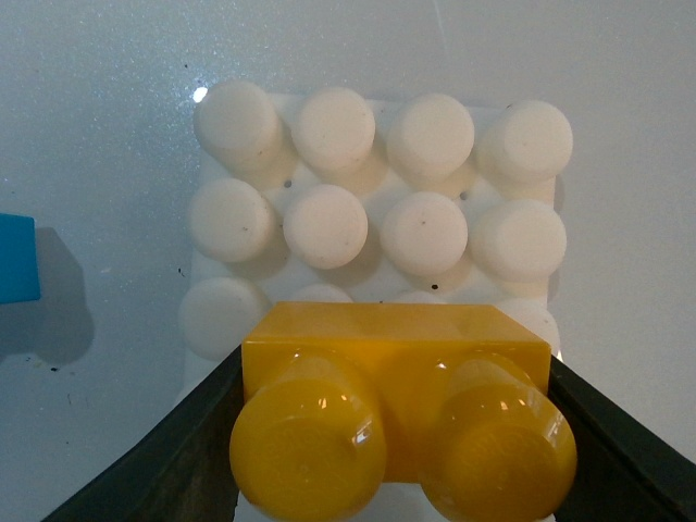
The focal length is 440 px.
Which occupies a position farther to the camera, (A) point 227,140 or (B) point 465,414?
(A) point 227,140

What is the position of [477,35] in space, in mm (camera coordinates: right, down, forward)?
(48, -85, 158)

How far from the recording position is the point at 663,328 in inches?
6.14

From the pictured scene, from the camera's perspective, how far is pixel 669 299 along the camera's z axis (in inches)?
6.14

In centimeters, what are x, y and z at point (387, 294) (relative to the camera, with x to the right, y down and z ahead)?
(1.3, 0.9, 14.3)

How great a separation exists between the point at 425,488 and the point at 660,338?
0.131 meters

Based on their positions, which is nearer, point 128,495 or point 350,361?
point 128,495

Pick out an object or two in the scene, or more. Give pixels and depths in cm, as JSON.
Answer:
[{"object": "yellow block", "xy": [397, 408], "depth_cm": 8.2}]

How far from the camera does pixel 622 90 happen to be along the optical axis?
6.17 inches

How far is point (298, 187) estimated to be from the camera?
0.143m

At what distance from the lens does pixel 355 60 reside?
0.520 feet

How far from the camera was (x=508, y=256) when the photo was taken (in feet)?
0.431

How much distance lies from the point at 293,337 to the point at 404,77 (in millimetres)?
116

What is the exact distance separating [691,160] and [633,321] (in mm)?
62

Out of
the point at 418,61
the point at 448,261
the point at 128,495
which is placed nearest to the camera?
the point at 128,495

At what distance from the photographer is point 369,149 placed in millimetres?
136

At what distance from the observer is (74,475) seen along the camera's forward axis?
0.159m

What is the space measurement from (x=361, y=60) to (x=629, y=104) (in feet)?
0.324
